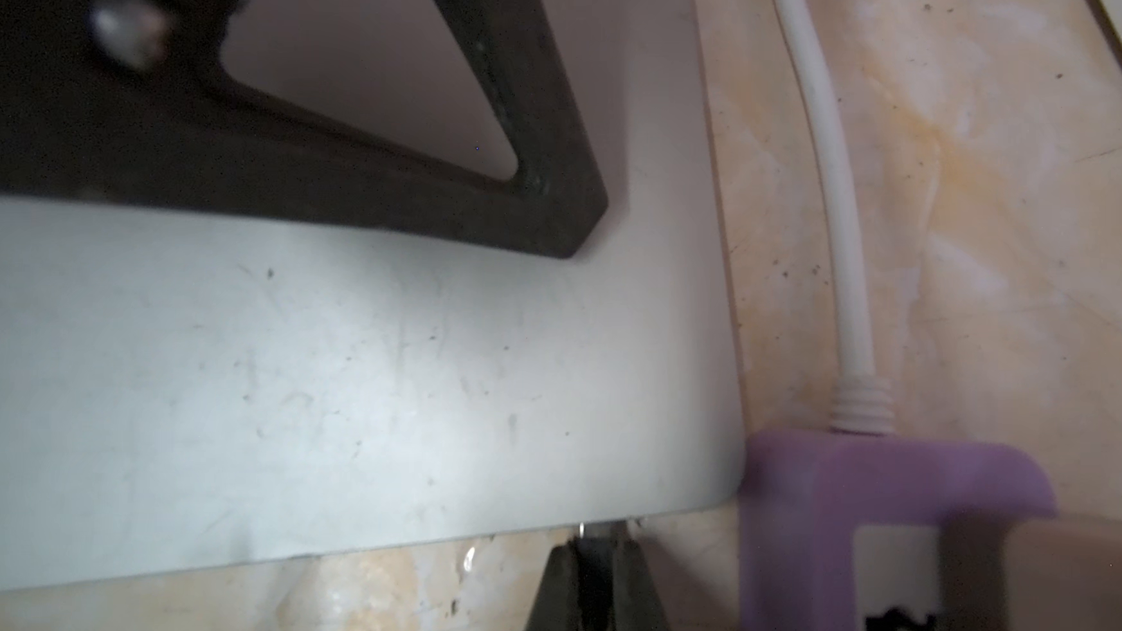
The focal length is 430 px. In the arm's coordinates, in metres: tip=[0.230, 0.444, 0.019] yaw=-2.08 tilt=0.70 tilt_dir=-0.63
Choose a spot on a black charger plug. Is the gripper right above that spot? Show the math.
Black charger plug: at (595, 550)
Going straight down, the gripper lands at: (593, 584)
Offset right in the image ≈ 0.001 m
Offset up in the image ≈ 0.007 m
Image right, in the arm's axes = (cos(yaw), sin(yaw)) = (cos(-2.08), sin(-2.08)) = (-0.487, -0.873)
Image up, in the arm's axes = (-sin(yaw), cos(yaw)) = (0.873, -0.487)
Move = offset right × image right + offset up × image up = 0.001 × (-0.487, -0.873) + 0.007 × (0.873, -0.487) = (0.006, -0.004) m
New position = tip + move = (0.230, 0.444) + (0.006, -0.004) = (0.236, 0.440) m
Distance to move = √(0.006² + (-0.004)²) = 0.007 m
Lined up (within 0.02 m)? 0.007 < 0.02, so yes
